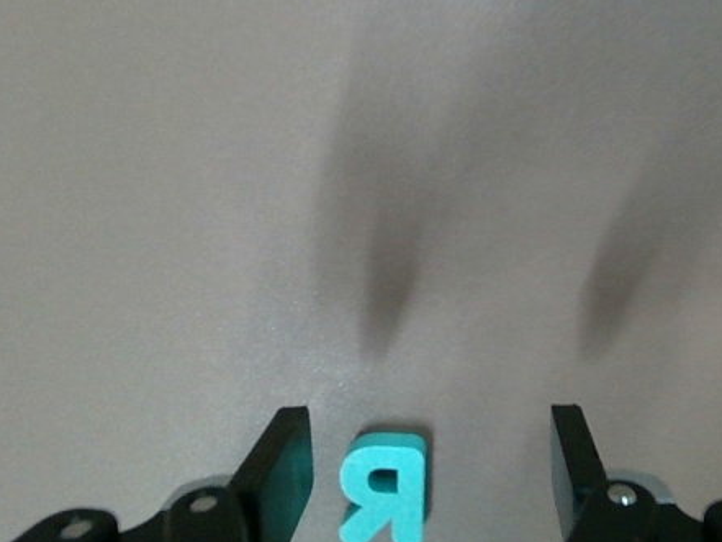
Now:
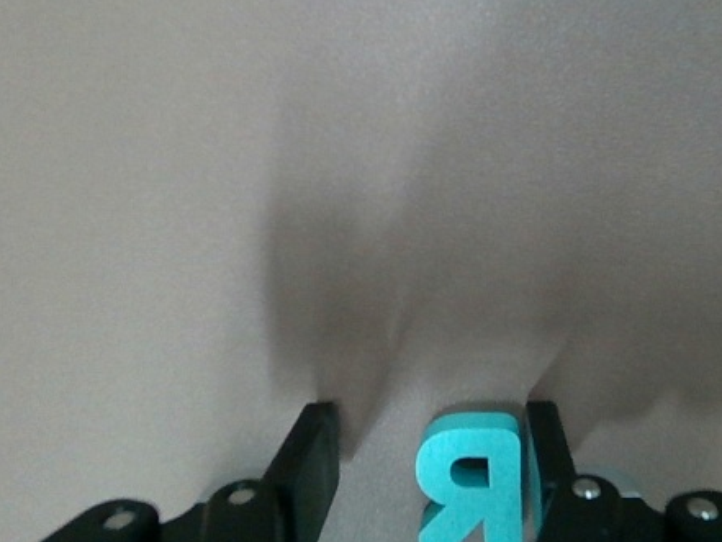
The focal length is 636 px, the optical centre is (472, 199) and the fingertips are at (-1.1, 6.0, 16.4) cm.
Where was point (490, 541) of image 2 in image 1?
[397, 536]
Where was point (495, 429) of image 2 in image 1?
[404, 448]
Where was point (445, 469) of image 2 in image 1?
[364, 477]
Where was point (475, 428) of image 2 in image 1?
[389, 445]
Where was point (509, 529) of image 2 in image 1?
[412, 527]
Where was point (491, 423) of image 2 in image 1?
[403, 442]
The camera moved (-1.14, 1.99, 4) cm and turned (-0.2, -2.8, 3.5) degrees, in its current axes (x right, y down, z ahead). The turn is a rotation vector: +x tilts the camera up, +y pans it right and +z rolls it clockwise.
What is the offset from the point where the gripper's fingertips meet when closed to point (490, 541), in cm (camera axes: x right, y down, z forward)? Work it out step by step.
Same point in image 1: (397, 536)
Lens distortion: small
Corrected for the turn = (397, 536) rotated by (0.2, 2.8, -3.5) degrees = (449, 535)
Shift in x = 449 − 490 = -41 px
Pixels from centre = 449 − 472 = -23 px
Depth = (focal length × move right − pixels from centre × move ahead) ÷ shift = (636 × (-1.14) − (-23) × 4) ÷ (-41) = (-725.04 − (-92)) ÷ (-41) = -633.04 ÷ (-41) = 15.4 cm
Right of the camera = (x − centre x) × depth ÷ focal length = (490 − 472) × 15.4 ÷ 636 = 0.4 cm
Down from the camera = (y − centre y) × depth ÷ focal length = (541 − 199) × 15.4 ÷ 636 = 8.3 cm
Offset = (right, down, depth) − fingertips = (0.4, 8.3, 15.4) − (-1.1, 6.0, 16.4) = (1.5, 2.3, -1.0) cm
Would the fingertips close on that exact spot? no
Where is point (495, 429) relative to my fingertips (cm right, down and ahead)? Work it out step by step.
Same point in image 1: (404, 448)
Lens distortion: small
Corrected for the turn = (404, 448) rotated by (0.2, 2.8, -3.5) degrees = (451, 447)
Shift in x = 451 − 495 = -44 px
Pixels from centre = 451 − 472 = -21 px
Depth = (focal length × move right − pixels from centre × move ahead) ÷ shift = (636 × (-1.14) − (-21) × 4) ÷ (-44) = (-725.04 − (-84)) ÷ (-44) = -641.04 ÷ (-44) = 14.6 cm
Right of the camera = (x − centre x) × depth ÷ focal length = (495 − 472) × 14.6 ÷ 636 = 0.5 cm
Down from the camera = (y − centre y) × depth ÷ focal length = (429 − 199) × 14.6 ÷ 636 = 5.3 cm
Offset = (right, down, depth) − fingertips = (0.5, 5.3, 14.6) − (-1.1, 6.0, 16.4) = (1.6, -0.7, -1.8) cm
Would the fingertips close on that exact spot? yes
